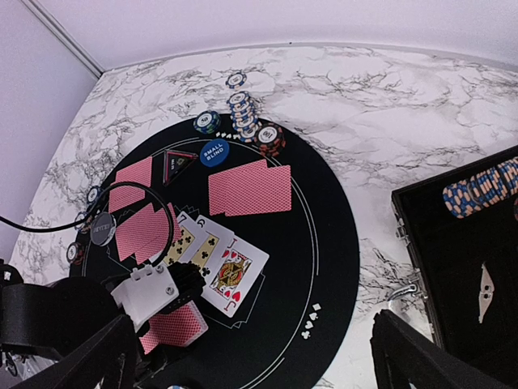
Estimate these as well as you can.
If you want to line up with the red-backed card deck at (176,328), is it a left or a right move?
Left.
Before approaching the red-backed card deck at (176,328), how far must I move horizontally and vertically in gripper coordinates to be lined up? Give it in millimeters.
85 mm to the left, then 174 mm down.
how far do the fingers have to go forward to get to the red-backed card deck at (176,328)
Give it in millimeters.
125 mm.
